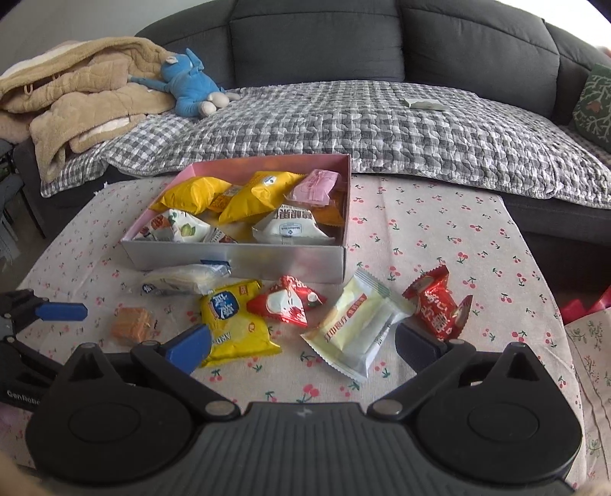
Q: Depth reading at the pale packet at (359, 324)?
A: About 22.2 centimetres.
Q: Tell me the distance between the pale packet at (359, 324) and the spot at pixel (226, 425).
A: It's about 18.3 centimetres.
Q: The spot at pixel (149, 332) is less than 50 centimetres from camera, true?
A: Yes.
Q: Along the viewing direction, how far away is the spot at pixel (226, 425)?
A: Looks like 5.0 centimetres.
